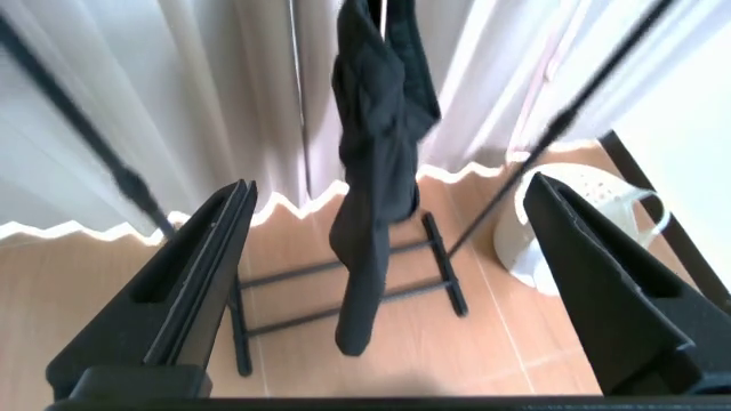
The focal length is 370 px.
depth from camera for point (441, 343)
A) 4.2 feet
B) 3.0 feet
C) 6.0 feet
A) 4.2 feet

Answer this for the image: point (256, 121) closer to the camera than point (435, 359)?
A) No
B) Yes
B) Yes

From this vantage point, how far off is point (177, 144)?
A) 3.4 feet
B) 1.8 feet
A) 3.4 feet

